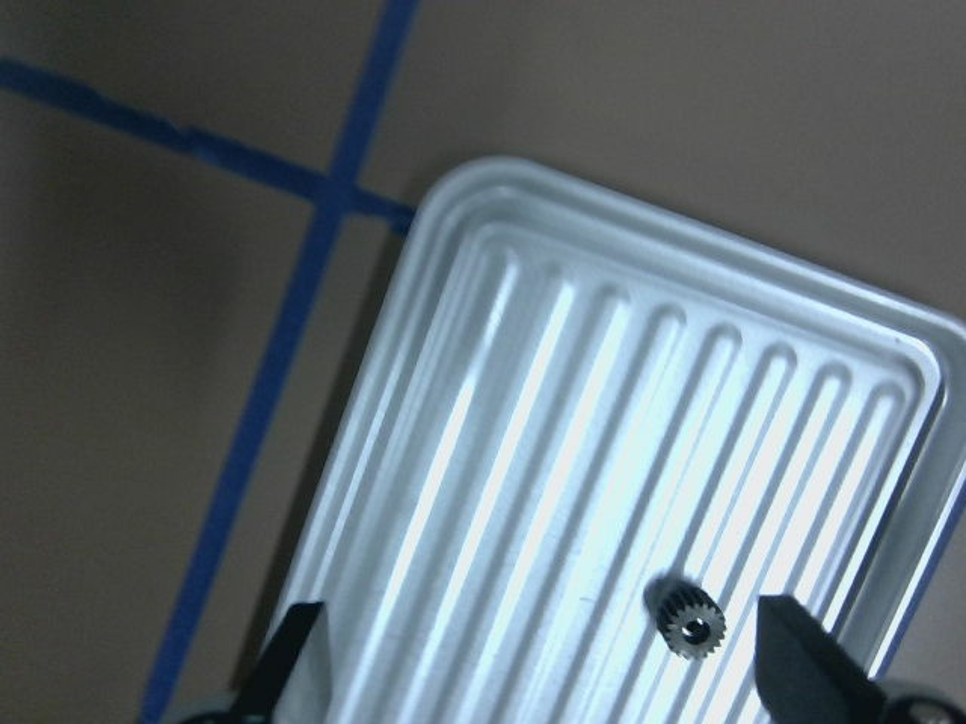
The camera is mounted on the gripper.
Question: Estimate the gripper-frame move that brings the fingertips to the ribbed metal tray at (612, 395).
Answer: Right: 0.031 m, up: 0.037 m and forward: 0.084 m.

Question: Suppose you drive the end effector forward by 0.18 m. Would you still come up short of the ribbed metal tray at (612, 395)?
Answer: No.

